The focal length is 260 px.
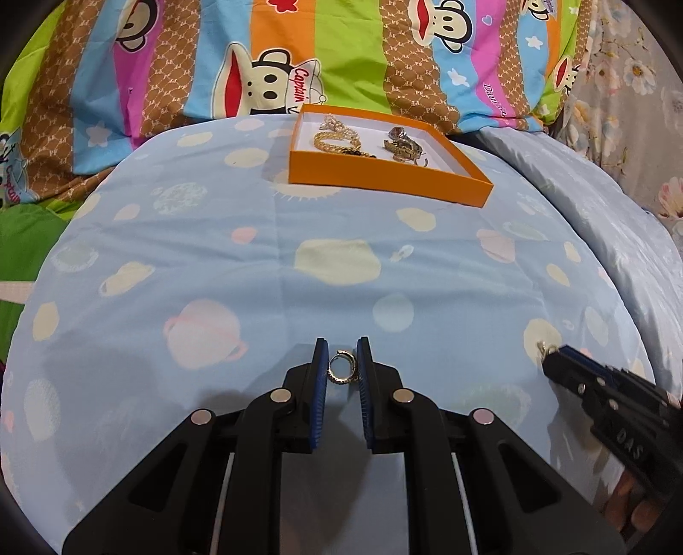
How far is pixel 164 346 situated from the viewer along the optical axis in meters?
0.114

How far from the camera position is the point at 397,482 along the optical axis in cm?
8.9

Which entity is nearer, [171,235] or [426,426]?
[426,426]

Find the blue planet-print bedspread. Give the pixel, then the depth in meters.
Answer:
(299, 273), 0.158 meters

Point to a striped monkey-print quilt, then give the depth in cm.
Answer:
(342, 56), 37.9 cm

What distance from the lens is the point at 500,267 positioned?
19.0 cm

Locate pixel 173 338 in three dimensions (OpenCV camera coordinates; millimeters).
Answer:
(-90, 33, 118)

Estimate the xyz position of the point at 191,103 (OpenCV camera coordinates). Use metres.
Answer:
(-0.275, -0.317, 0.344)

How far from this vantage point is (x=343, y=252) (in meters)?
0.174

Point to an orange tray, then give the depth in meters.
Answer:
(384,175), 0.220 meters

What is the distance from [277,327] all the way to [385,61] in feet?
1.796

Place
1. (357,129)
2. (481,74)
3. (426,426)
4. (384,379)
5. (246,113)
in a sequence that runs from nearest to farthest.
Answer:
(426,426) → (384,379) → (357,129) → (246,113) → (481,74)

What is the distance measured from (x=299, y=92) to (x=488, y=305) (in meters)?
0.469

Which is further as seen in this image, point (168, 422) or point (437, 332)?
point (437, 332)

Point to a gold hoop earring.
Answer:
[340, 366]

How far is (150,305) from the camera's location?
12.7 centimetres

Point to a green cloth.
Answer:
(26, 239)

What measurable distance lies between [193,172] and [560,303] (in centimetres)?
37.4

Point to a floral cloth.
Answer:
(632, 86)

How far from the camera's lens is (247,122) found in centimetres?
32.6

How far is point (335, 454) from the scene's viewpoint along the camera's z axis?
9.6 centimetres

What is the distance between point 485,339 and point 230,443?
0.147m

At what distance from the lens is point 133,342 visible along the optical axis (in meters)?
0.110
